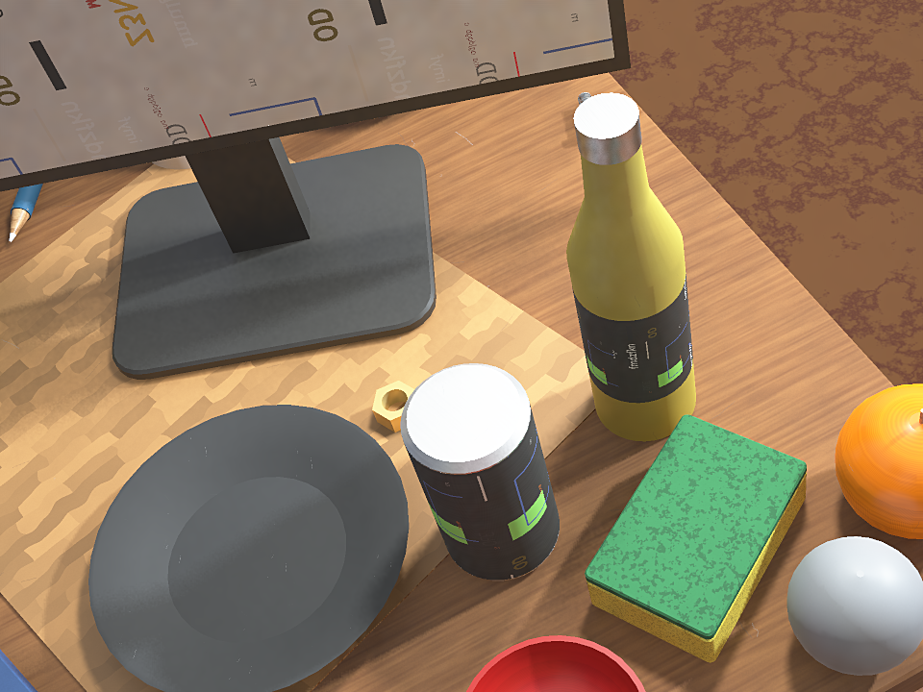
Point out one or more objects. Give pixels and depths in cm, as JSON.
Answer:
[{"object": "can", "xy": [482, 470], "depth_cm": 64.2}, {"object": "ball", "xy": [857, 605], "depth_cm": 62.3}]

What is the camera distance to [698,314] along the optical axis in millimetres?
822

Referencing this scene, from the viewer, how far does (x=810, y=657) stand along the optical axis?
26.68 inches

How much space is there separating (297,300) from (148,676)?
0.27m

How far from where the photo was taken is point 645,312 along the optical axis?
0.68 meters

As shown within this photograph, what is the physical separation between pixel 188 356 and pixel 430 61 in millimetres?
251

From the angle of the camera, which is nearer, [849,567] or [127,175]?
[849,567]

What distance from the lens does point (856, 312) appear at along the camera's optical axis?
1.81 meters

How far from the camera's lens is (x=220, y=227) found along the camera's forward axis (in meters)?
0.89

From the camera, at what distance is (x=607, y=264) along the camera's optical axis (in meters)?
0.66

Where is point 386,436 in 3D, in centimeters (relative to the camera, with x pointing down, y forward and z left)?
(5.5, 80.9, 4.6)

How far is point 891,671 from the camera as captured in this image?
66.6 cm

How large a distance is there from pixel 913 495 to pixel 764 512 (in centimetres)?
7.6

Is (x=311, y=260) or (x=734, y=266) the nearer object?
(x=734, y=266)

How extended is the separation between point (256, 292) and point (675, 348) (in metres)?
0.31

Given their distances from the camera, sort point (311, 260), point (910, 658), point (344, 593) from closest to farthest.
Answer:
point (910, 658)
point (344, 593)
point (311, 260)

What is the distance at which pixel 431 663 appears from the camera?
2.346ft

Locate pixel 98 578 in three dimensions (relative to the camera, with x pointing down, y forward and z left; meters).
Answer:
(0.133, 0.762, 0.209)
